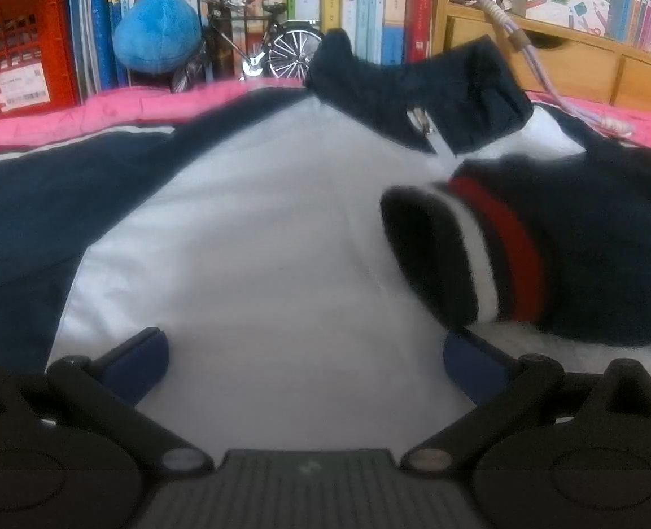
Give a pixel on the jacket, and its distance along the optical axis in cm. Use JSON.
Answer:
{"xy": [264, 231], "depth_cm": 18.9}

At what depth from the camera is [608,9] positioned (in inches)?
12.95

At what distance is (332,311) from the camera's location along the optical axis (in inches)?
6.04

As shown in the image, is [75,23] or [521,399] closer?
[521,399]

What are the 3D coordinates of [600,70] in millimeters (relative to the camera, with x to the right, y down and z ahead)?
(322, -216, 374)

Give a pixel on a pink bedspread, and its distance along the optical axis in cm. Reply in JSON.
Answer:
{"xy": [27, 140], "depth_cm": 27.8}

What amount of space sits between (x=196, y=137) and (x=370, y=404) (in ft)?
0.60

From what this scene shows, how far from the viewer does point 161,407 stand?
0.390 feet

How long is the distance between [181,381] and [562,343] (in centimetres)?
14.0

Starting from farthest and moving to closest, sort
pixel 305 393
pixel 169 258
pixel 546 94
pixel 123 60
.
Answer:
pixel 546 94
pixel 123 60
pixel 169 258
pixel 305 393

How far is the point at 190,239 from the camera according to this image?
0.18 metres

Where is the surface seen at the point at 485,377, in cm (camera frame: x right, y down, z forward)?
(4.3, 3.1, 10.6)

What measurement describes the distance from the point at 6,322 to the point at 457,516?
15.7 cm

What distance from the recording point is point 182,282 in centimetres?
15.9

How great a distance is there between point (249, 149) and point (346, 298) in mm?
119

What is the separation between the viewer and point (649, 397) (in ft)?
0.22

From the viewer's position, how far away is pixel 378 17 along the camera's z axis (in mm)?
371

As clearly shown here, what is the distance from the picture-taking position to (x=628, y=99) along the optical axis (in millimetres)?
393

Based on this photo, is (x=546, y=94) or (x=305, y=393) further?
(x=546, y=94)
